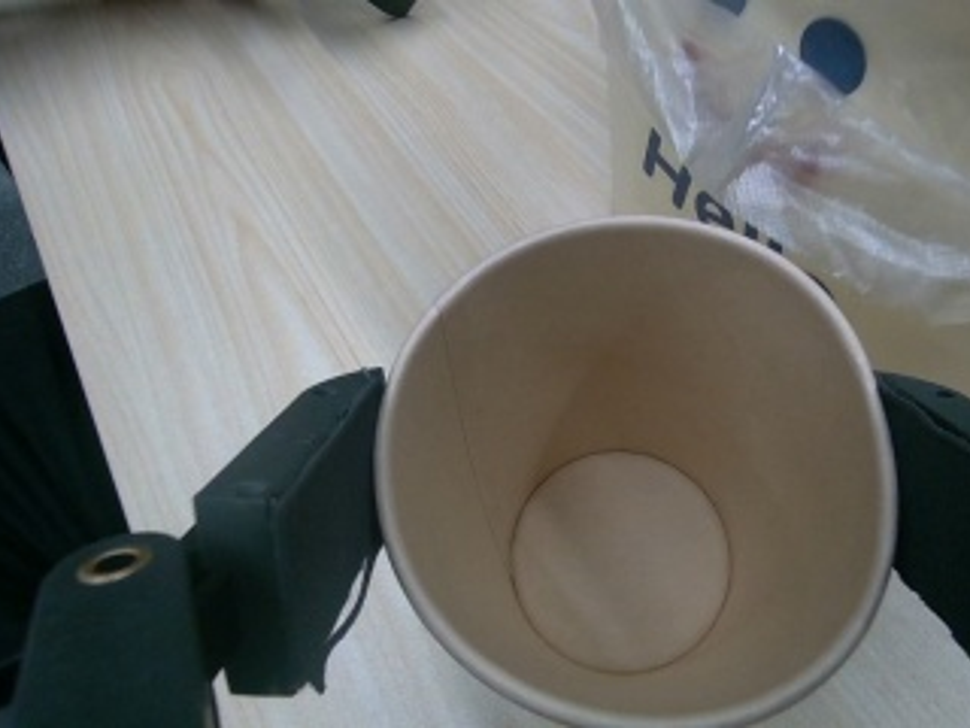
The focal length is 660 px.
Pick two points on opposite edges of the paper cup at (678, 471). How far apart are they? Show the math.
True size: about 6.6 cm
Opposite edges: (377, 471), (892, 471)
Apparent size = 892 - 377 = 515 px
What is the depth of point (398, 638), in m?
0.17
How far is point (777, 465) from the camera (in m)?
0.11
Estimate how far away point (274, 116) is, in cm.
27.4
